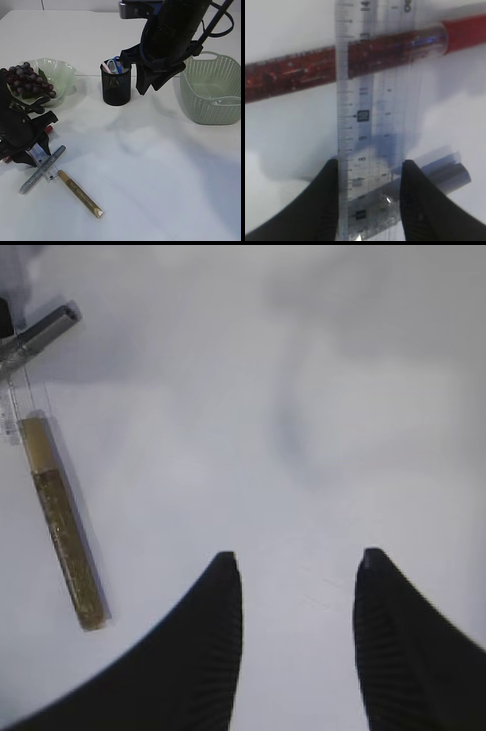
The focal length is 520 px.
Q1. How far sideways must you move the gripper to be aligned with the gold glue stick at column 64, row 529?
A1. About 13.1 centimetres left.

Q2. What's the depth to the gold glue stick at column 64, row 529?
A2. Roughly 30.7 centimetres.

